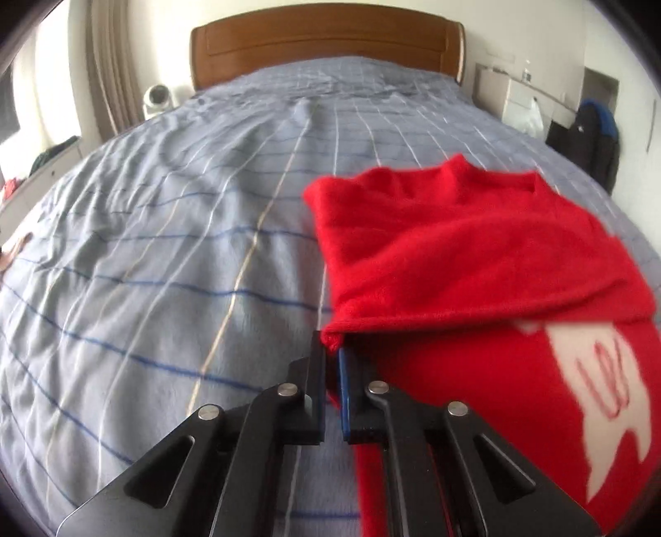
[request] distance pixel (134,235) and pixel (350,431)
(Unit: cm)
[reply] 22.8 cm
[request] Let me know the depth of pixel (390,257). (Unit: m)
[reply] 0.120 m
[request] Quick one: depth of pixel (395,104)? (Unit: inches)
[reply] 22.6 in
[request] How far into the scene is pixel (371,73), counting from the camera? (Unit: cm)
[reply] 91.1 cm
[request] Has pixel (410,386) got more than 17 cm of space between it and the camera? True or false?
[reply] False
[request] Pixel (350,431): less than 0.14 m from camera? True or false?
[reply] True
